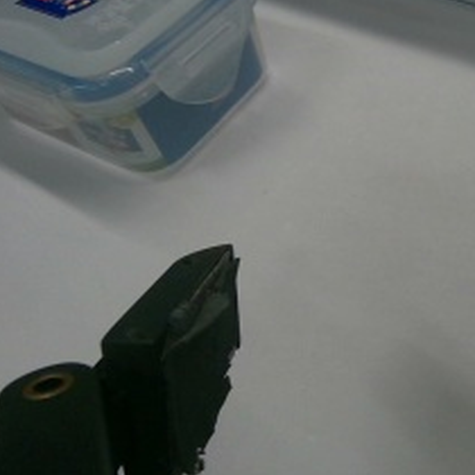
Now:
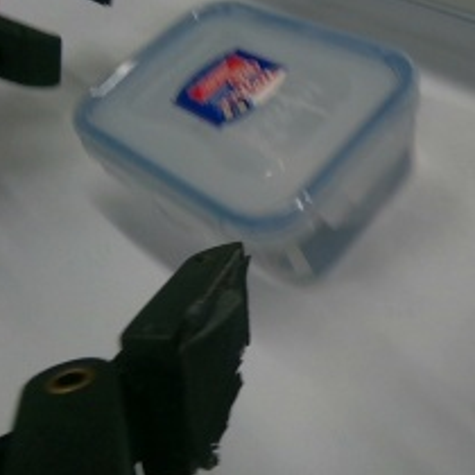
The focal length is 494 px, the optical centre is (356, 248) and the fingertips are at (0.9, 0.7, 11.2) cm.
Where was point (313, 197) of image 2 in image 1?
[148, 66]
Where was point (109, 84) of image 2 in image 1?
out of view
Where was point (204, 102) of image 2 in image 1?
[49, 0]
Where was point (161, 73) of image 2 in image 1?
out of view
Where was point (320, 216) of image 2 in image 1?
[157, 86]
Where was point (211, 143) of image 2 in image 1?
[52, 30]
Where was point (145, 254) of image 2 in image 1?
out of view
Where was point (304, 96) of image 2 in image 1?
out of view
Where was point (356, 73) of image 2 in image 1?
out of view
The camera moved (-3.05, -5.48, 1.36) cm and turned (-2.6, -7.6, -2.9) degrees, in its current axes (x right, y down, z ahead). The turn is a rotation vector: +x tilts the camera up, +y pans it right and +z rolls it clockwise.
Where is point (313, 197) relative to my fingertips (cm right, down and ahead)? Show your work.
In image 1: (148, 66)
Lens distortion: small
With the camera's turn undone = (148, 66) rotated by (2.6, 7.6, 2.9) degrees = (228, 40)
Disparity in y = 40 − 197 = -157 px
Pixels from centre = 40 − 248 = -208 px
Depth = (focal length × move down − pixels from centre × move ahead) / disparity = (494 × (-5.48) − (-208) × 1.36) / (-157) = (-2707.12 − (-282.88)) / (-157) = -2424.24 / (-157) = 15.4 cm
Right of the camera = (x − centre x) × depth / focal length = (313 − 356) × 15.4 / 494 = -1.3 cm
Down from the camera = (y − centre y) × depth / focal length = (197 − 248) × 15.4 / 494 = -1.6 cm
From the fingertips = (right, down, depth) − fingertips = (-1.3, -1.6, 15.4) − (0.9, 0.7, 11.2) = (-2.2, -2.3, 4.2) cm
Between the fingers? no
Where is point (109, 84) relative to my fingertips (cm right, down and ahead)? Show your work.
In image 1: out of view, so can't triangulate
Depth ≈ 20.4 cm
Right of the camera = (x − centre x) × depth / focal length = (109 − 356) × 20.4 / 494 = -10.2 cm
Down from the camera = (y − centre y) × depth / focal length = (84 − 248) × 20.4 / 494 = -6.8 cm
From the fingertips = (right, down, depth) − fingertips = (-10.2, -6.8, 20.4) − (0.9, 0.7, 11.2) = (-11.1, -7.5, 9.2) cm
Between the fingers? no
